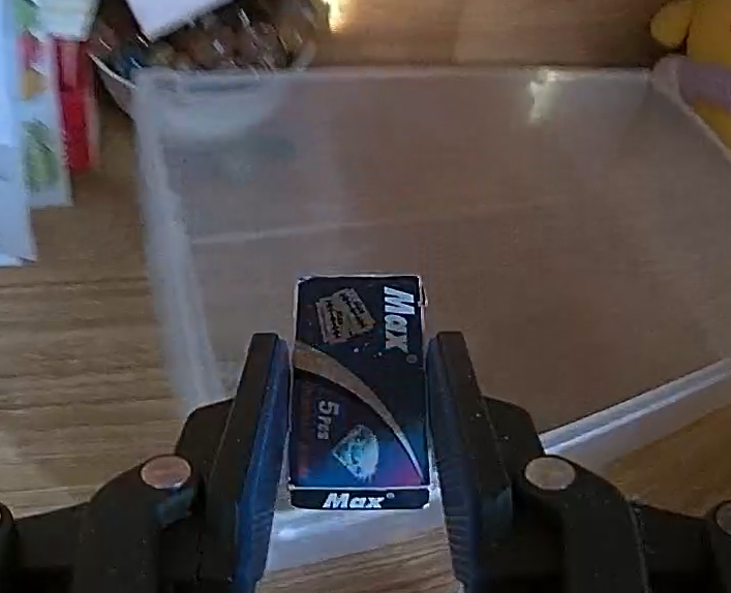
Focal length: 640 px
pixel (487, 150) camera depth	29.5 cm.
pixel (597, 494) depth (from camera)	7.5 cm.
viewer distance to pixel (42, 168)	24.0 cm.
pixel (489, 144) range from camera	29.0 cm.
